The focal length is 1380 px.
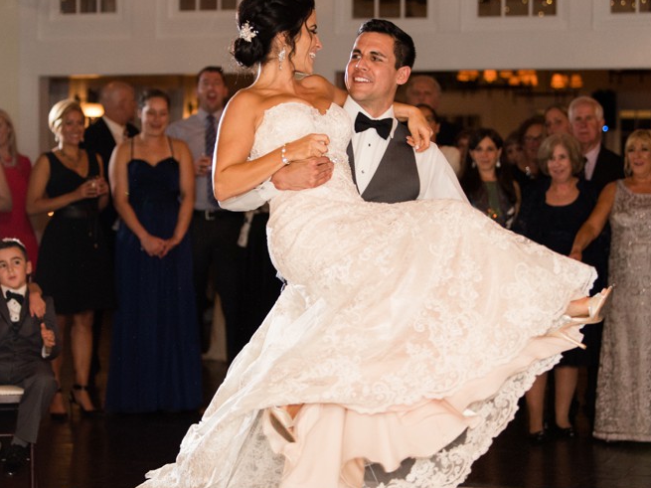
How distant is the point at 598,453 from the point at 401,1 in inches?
161

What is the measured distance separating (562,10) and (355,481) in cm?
651

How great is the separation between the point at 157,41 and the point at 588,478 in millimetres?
5230

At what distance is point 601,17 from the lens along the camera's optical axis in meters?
9.37

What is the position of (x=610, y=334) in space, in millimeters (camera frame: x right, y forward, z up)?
(1475, 7140, -468)

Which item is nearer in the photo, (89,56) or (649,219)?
(649,219)

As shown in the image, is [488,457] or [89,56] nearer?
[488,457]

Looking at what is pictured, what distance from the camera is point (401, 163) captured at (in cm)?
429

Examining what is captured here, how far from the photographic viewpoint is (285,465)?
351 cm

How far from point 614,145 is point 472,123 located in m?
1.56

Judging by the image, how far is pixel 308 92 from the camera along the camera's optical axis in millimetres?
4112

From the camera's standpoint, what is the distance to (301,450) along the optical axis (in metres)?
3.50

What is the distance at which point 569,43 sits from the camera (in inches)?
370

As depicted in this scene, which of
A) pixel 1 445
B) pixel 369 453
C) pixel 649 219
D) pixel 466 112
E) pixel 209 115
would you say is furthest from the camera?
pixel 466 112

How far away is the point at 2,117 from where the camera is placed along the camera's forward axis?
843cm

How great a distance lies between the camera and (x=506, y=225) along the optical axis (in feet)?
24.5

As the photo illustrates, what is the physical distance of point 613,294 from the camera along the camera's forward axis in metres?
7.11

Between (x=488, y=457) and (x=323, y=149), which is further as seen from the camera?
(x=488, y=457)

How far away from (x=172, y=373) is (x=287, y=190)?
4142mm

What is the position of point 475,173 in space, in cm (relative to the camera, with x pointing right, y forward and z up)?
(81, 744, 38)

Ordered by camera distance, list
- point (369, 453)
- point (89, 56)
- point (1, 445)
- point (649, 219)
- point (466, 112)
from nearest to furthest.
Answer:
1. point (369, 453)
2. point (1, 445)
3. point (649, 219)
4. point (89, 56)
5. point (466, 112)

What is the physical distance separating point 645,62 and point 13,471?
17.9ft

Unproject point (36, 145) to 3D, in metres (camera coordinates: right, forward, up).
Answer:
(-2.16, 10.28, 0.74)
